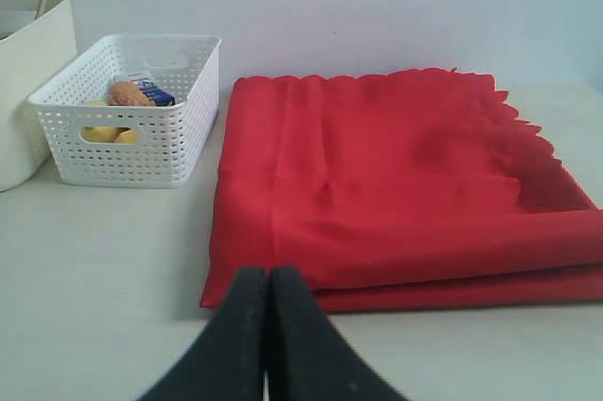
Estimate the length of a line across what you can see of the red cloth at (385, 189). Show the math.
True span ≈ 29.7 cm
Endpoints: (216, 196), (575, 183)
Span in the image = √((575 - 216)² + (196 - 183)²) = 359 px
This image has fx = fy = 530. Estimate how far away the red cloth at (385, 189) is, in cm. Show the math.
Depth = focal length × true span / span in the image = 530 × 29.7 / 359 = 43.8 cm
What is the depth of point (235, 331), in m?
0.086
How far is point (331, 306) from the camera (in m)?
0.369
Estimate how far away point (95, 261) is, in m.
0.422
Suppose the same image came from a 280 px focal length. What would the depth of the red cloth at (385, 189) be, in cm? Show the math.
Depth = focal length × true span / span in the image = 280 × 29.7 / 359 = 23.2 cm
